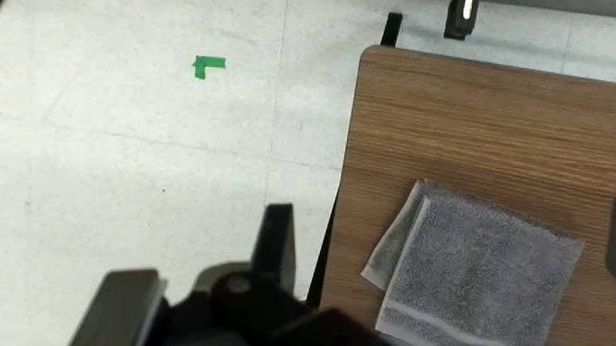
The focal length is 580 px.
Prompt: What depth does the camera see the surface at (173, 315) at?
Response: 12 centimetres

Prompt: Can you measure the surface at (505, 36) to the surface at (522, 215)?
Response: 85 centimetres

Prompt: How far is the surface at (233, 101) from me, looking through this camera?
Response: 147 centimetres

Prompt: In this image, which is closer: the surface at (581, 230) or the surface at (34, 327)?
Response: the surface at (581, 230)

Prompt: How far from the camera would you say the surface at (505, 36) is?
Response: 129 centimetres

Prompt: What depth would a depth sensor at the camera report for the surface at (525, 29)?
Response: 128 centimetres

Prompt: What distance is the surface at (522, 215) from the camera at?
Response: 56 centimetres

